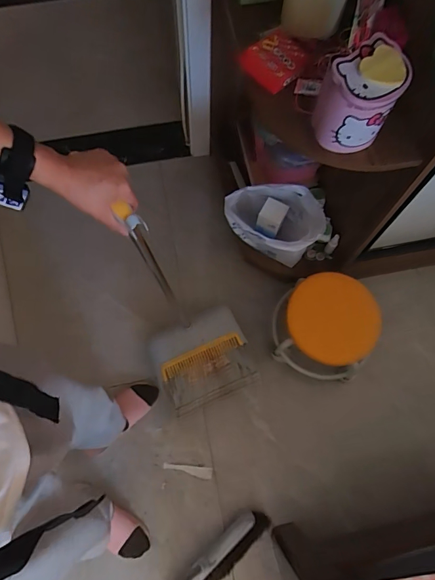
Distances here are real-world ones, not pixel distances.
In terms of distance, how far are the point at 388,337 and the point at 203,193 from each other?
825mm

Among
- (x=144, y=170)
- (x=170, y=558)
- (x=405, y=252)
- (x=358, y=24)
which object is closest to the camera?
(x=358, y=24)

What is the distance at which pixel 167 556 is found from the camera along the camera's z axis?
1097 millimetres

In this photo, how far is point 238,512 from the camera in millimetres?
1135

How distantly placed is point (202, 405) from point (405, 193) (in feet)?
2.573

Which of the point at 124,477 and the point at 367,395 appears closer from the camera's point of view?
the point at 124,477

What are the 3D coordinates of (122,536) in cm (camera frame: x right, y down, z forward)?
(-25.2, 65.1, 106.7)

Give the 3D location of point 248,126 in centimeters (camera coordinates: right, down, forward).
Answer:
(10.1, -52.9, 131.7)

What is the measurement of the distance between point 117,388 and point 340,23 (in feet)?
3.604

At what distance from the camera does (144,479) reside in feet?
3.857

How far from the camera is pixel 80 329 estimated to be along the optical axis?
1.361m

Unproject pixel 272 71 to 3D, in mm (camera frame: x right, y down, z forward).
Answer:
(106, -421, 783)

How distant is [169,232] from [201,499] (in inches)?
35.44

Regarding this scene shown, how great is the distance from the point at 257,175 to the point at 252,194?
23.5 cm

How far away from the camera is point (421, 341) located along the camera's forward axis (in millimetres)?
1347

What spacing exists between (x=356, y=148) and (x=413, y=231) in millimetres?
581

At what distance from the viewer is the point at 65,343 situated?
1.335 m

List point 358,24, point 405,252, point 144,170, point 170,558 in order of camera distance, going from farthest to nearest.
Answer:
point 144,170 > point 405,252 > point 170,558 > point 358,24

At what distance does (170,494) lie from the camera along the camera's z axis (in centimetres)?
116.4

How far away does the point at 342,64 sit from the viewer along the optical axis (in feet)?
2.141

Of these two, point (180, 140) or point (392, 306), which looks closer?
point (392, 306)

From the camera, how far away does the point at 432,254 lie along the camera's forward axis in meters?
1.284

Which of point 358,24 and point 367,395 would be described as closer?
point 358,24
